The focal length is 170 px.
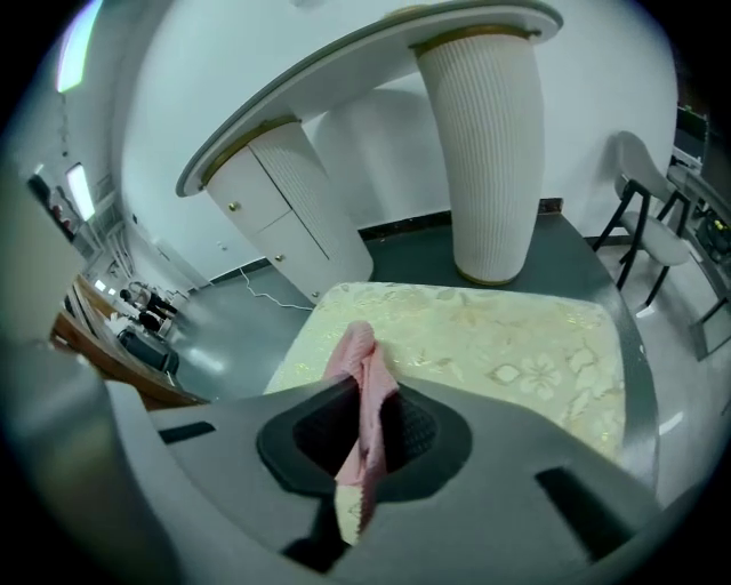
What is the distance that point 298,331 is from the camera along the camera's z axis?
853 millimetres

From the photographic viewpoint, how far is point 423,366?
124 mm

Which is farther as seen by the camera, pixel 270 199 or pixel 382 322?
pixel 270 199

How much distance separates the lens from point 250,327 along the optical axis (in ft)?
3.528

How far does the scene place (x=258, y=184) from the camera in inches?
15.54

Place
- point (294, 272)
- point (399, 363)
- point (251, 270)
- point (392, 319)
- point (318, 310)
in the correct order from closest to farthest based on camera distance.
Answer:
point (399, 363) < point (392, 319) < point (318, 310) < point (294, 272) < point (251, 270)

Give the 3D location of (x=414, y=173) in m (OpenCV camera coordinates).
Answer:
(0.232, -0.563, 0.739)

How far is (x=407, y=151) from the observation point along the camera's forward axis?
0.663m

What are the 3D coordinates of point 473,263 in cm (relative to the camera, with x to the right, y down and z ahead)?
(38.4, -8.7, 55.9)

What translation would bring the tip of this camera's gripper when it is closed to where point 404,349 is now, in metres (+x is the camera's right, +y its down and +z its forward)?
(0.040, -0.001, 0.034)

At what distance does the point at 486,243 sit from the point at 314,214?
1.838 ft

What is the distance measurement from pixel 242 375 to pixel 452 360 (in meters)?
1.197

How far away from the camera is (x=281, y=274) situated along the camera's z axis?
1.304 m

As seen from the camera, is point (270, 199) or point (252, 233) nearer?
point (270, 199)

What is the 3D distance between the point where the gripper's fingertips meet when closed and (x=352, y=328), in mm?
30

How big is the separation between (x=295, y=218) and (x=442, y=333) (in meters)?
0.530

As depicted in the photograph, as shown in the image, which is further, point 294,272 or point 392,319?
point 294,272

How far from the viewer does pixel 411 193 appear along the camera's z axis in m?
0.825

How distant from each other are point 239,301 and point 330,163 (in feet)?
4.655

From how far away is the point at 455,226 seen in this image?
551 millimetres

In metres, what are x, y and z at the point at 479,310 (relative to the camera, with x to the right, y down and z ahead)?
(0.097, 0.020, 0.133)

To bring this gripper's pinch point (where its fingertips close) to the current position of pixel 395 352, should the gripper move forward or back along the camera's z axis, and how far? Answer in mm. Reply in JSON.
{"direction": "forward", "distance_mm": 35}

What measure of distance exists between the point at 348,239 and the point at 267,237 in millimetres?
311

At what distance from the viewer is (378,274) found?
865 millimetres

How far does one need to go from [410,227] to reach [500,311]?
37.48 inches

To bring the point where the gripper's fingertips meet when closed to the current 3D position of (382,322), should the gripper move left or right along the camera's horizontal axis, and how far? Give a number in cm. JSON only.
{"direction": "right", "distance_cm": 2.2}

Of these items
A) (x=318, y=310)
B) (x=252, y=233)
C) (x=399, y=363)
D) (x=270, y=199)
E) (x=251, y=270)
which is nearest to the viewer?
(x=399, y=363)
